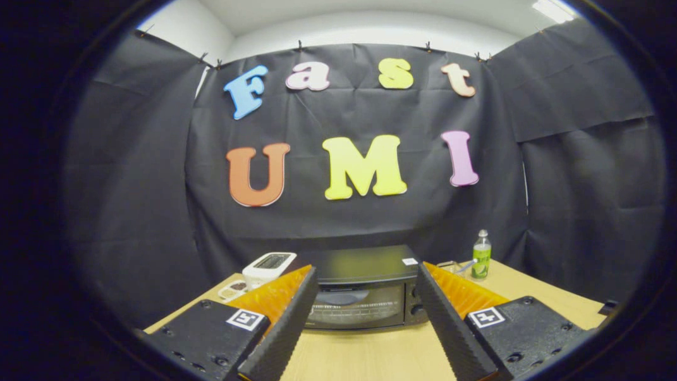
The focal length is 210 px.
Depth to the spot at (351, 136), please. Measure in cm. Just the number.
93.3
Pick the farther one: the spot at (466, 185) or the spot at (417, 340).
spot at (466, 185)
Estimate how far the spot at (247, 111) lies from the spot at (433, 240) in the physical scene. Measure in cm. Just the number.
116.7
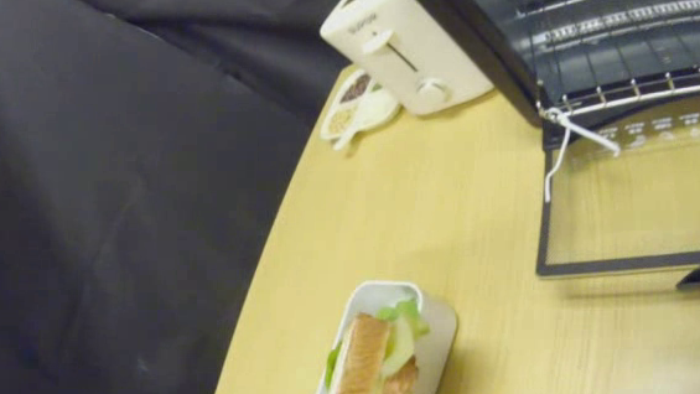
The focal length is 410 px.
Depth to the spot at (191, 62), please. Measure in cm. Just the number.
79.9
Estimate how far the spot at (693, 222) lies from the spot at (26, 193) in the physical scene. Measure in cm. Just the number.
101.3
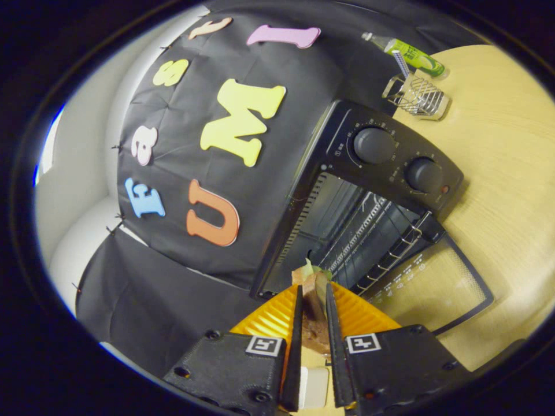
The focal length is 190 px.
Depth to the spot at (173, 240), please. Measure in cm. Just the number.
93.9
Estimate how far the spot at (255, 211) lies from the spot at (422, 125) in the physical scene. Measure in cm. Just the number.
63.3
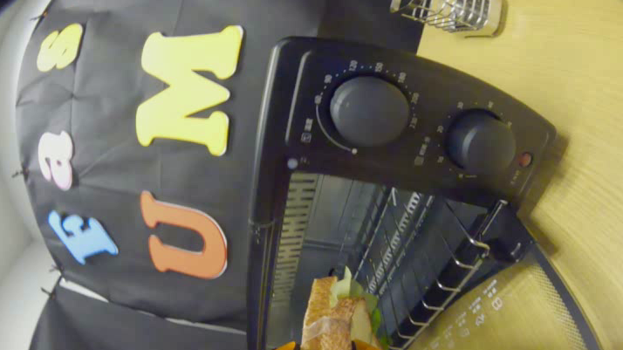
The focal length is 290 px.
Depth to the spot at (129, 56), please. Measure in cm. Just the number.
62.1
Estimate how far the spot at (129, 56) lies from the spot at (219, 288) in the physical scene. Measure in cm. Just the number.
86.0
